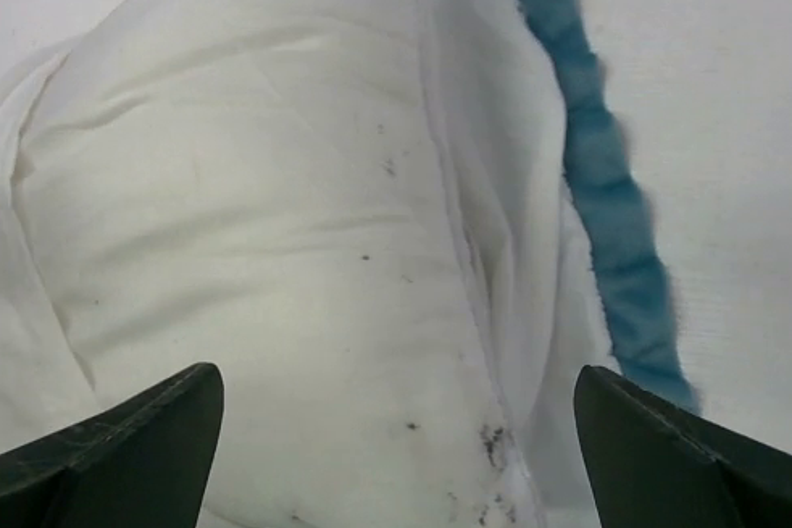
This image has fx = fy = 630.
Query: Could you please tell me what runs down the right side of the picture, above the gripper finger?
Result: A teal, gathered fabric strip
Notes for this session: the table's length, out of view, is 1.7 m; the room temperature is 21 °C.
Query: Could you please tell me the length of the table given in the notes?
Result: The notes give the table's length as 1.7 m.
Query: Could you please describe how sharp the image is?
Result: Somewhat soft and slightly blurry
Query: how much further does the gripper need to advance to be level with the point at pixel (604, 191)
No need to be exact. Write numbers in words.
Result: Seventeen centimetres
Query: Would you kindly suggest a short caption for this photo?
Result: Gripper over stained white fabric
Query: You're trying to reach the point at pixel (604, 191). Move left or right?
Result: Right
